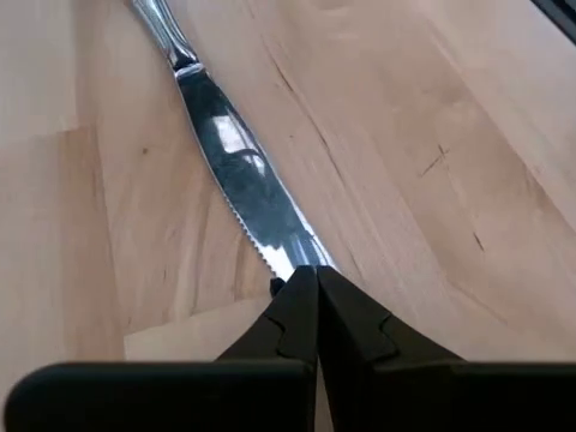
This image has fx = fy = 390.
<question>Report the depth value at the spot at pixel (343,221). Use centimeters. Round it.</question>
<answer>13 cm</answer>
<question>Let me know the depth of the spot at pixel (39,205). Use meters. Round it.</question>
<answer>0.13 m</answer>
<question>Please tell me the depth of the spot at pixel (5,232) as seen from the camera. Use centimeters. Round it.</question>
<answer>12 cm</answer>
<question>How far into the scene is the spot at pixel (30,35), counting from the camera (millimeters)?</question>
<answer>162 mm</answer>
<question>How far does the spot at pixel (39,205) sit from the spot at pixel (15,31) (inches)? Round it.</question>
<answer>4 in</answer>
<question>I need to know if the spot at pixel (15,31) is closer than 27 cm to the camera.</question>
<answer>yep</answer>
